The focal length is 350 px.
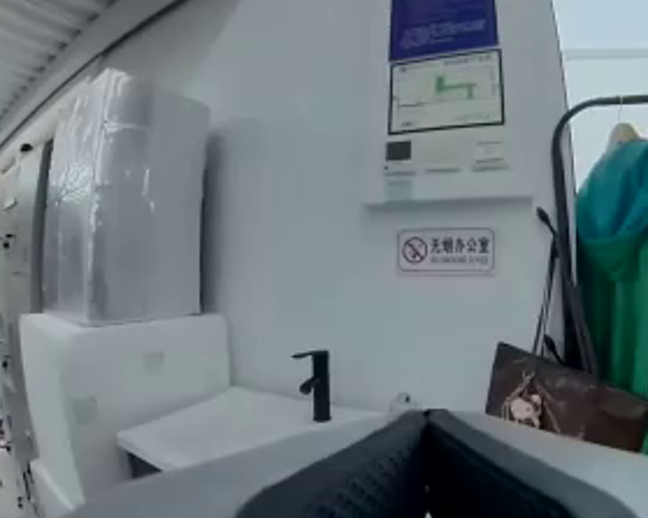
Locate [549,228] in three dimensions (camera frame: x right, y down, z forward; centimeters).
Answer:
(49.8, -6.6, 67.1)

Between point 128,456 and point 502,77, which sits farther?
point 128,456

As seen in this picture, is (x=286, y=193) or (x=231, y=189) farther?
(x=231, y=189)

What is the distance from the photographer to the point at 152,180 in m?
1.002

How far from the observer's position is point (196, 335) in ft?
3.434

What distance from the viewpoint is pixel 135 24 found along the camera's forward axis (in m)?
1.695

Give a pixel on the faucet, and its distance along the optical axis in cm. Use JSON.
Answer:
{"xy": [317, 386], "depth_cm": 85.8}

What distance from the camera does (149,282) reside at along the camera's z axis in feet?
3.277

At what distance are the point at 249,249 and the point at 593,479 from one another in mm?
1128

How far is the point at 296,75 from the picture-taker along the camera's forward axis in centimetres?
108.9

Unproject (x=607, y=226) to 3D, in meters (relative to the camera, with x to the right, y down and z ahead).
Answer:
(0.552, -0.062, 0.541)

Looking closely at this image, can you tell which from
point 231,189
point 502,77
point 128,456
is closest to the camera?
point 502,77

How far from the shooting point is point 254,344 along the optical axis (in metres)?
1.114

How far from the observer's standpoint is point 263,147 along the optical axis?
113.7 cm

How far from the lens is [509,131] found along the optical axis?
695mm

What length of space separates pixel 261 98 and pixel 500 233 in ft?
2.960

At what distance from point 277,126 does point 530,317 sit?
936mm

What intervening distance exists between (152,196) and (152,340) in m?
0.396
